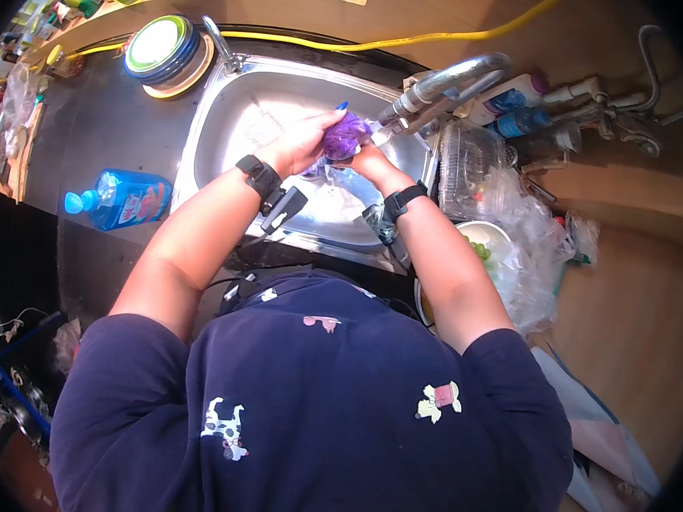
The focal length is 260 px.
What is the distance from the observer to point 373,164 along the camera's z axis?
389 millimetres

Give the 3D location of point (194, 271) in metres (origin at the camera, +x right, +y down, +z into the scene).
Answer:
(-0.155, 0.016, 0.247)

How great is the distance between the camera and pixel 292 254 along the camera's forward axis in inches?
22.92

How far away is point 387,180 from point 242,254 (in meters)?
0.386

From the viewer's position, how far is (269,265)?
0.582 metres

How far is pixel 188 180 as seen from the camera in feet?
1.684

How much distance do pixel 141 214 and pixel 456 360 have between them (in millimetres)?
590

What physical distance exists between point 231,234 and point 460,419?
0.292 meters

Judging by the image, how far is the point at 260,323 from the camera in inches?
8.73

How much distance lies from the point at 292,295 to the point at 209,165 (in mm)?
480

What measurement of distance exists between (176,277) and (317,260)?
382mm

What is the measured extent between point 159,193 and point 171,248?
35.3 centimetres

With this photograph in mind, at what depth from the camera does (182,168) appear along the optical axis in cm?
50.7

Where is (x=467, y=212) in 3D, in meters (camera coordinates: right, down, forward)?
(0.297, -0.103, 0.562)

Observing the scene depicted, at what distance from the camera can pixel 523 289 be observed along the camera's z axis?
52.5 centimetres

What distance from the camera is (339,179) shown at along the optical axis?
2.315 ft

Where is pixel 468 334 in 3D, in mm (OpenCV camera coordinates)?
(136, 84, 249)

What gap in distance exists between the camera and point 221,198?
0.849 ft
